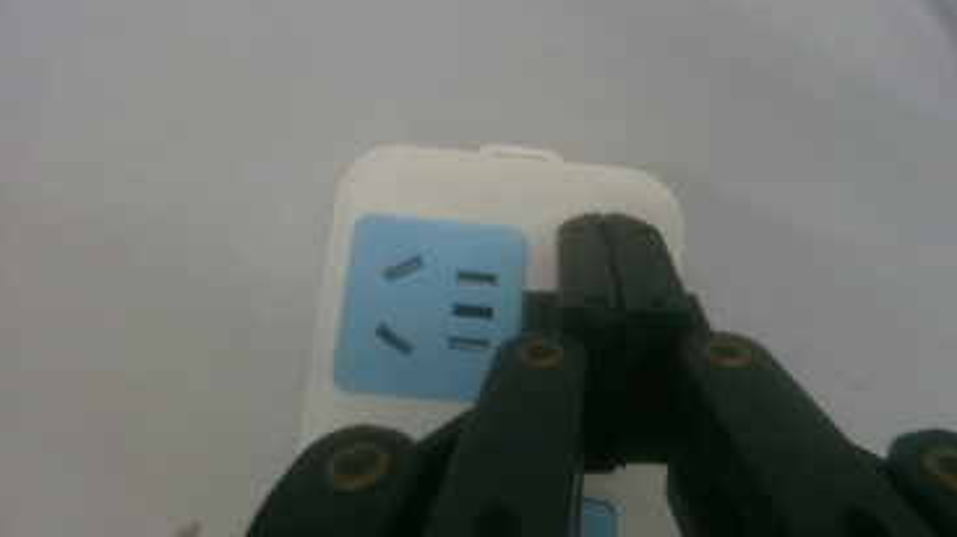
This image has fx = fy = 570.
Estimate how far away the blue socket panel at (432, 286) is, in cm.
10.9
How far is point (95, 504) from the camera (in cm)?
12.7
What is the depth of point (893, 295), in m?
0.146
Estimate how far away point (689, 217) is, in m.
0.146
